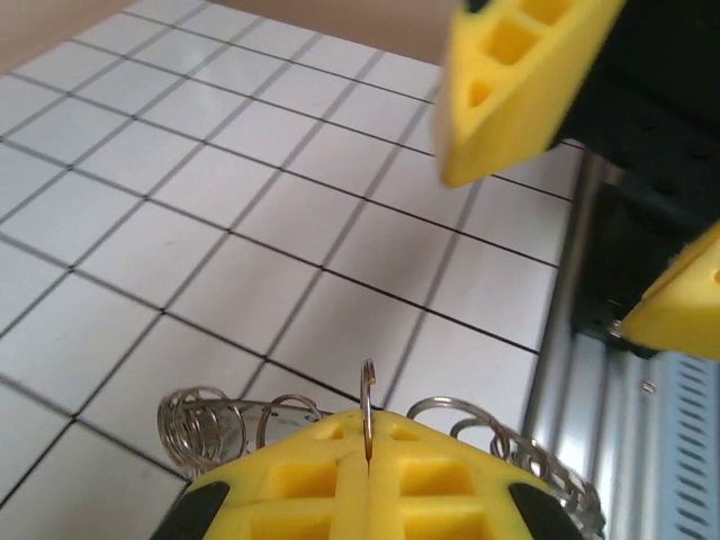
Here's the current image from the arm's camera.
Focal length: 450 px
Q1. Is point (46, 88) or is point (191, 173) the farther one from the camera?
A1. point (46, 88)

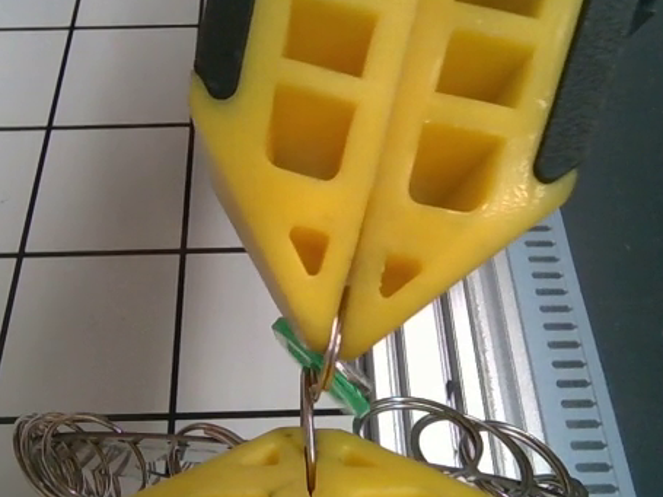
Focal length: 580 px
Q2. Is point (53, 340) or is point (394, 282) the farther one from the camera?
A2. point (53, 340)

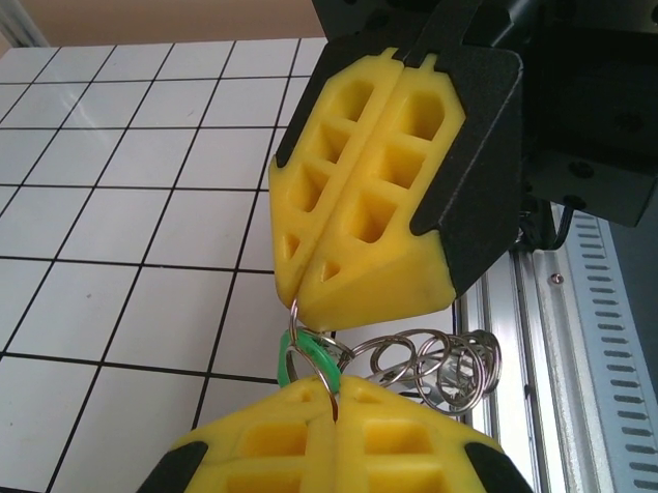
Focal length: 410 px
Q3. Is point (127, 152) or is point (225, 45) the farther one from the camera?
A3. point (225, 45)

